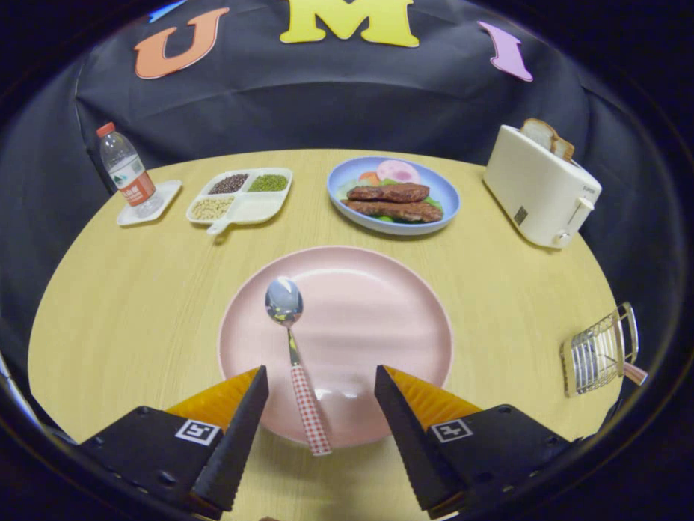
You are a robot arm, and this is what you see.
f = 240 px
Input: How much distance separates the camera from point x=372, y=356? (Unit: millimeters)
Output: 194 mm
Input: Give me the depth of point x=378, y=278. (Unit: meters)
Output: 0.252 m
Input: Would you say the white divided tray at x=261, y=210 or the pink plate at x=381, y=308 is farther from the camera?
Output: the white divided tray
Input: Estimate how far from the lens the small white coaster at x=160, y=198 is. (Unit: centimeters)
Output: 33.8 cm
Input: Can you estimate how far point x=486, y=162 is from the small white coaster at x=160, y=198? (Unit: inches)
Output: 35.9 in
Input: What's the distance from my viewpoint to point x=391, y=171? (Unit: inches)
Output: 15.9 in
